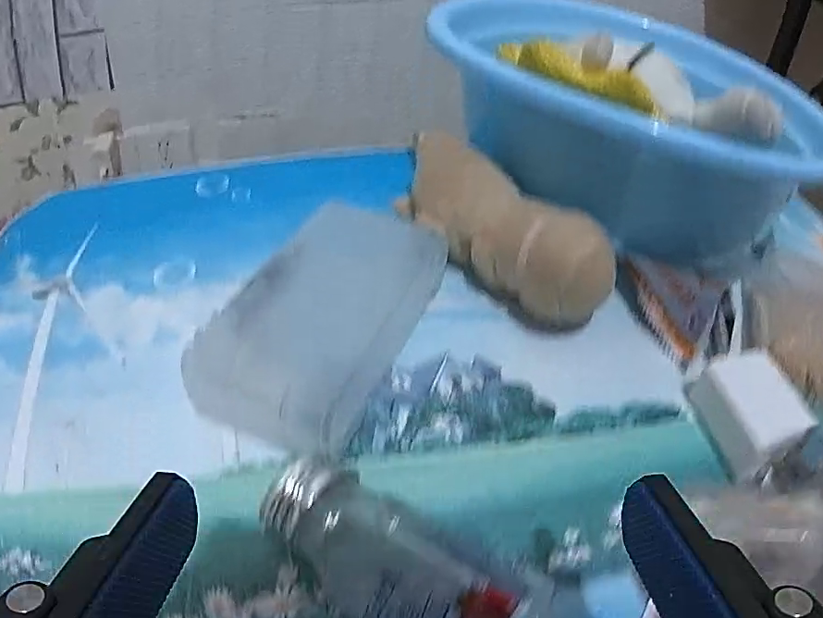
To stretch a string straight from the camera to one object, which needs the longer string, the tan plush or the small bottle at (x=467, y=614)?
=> the tan plush
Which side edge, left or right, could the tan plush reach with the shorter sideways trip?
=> right
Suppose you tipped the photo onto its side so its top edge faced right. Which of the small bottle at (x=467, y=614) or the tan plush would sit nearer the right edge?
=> the tan plush
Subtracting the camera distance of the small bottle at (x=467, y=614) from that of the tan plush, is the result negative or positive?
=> positive
